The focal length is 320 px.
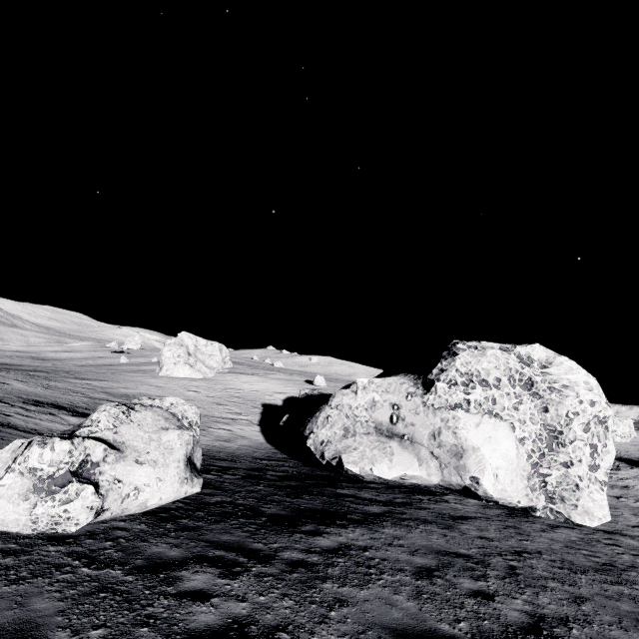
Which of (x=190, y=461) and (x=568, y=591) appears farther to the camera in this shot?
(x=190, y=461)

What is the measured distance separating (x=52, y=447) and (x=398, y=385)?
14.1 metres

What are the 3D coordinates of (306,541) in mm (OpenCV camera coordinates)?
(-344, 5677, 8164)

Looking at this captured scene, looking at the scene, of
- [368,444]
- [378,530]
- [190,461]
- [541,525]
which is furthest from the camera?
[368,444]

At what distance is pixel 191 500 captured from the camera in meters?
9.88

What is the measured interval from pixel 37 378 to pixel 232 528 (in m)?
35.5

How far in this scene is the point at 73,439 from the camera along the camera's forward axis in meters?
6.82

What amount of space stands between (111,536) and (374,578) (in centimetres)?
568

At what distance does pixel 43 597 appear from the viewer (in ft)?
15.3

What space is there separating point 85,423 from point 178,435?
2443 mm

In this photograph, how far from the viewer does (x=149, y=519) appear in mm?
7934

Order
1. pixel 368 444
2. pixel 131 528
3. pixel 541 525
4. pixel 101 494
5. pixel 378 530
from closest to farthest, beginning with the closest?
pixel 101 494 → pixel 131 528 → pixel 378 530 → pixel 541 525 → pixel 368 444

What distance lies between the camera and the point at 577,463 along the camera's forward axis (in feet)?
41.3

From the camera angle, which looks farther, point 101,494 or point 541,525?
point 541,525

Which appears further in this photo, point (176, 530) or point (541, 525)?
point (541, 525)

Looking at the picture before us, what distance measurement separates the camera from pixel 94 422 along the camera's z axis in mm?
8750

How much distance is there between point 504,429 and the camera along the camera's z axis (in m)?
13.2

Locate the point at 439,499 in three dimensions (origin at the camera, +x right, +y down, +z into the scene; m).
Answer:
(5.40, 8.08, 14.33)

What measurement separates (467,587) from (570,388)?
9.84 meters

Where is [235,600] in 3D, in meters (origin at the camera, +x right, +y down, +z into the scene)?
(-1.41, 4.70, 5.34)

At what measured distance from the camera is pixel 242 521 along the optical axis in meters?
8.82

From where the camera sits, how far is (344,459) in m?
15.1

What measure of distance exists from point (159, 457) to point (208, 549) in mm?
2875
